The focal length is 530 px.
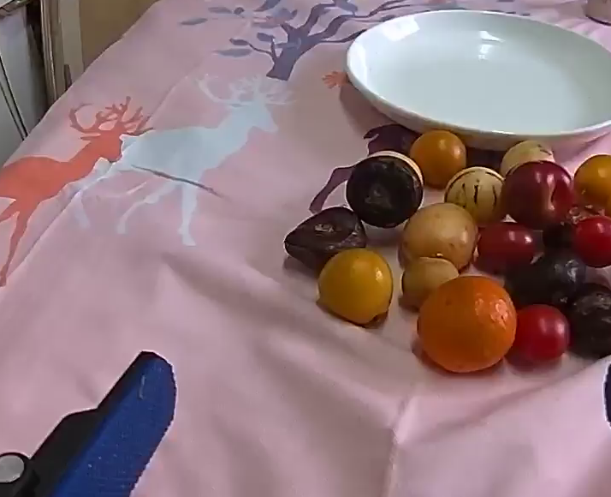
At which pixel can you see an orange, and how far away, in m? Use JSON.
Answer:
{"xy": [467, 322], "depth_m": 0.222}

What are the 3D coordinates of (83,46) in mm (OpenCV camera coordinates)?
(-683, -578, 1397)

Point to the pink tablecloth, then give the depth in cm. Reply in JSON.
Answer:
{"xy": [243, 419], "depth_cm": 22.7}

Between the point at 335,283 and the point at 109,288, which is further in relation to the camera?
the point at 109,288

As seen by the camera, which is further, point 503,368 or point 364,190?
point 364,190

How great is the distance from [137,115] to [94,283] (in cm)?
21.2

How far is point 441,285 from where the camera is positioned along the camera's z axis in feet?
0.776

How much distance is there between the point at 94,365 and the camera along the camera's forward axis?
0.832 feet

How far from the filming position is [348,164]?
0.375 m

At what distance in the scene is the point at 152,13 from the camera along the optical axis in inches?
27.35

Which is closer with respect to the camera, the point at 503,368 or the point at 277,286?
the point at 503,368

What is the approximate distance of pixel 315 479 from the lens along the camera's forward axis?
0.652ft

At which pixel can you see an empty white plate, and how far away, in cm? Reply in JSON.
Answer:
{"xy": [493, 76], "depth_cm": 44.9}

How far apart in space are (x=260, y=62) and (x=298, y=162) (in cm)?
19.6

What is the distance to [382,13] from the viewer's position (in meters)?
0.618

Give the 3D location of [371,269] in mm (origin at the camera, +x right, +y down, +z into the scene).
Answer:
(32, 10, 257)

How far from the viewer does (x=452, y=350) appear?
225 mm

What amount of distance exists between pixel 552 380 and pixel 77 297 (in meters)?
0.258

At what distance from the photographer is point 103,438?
8.3 centimetres

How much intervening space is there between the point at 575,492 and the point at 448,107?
322mm
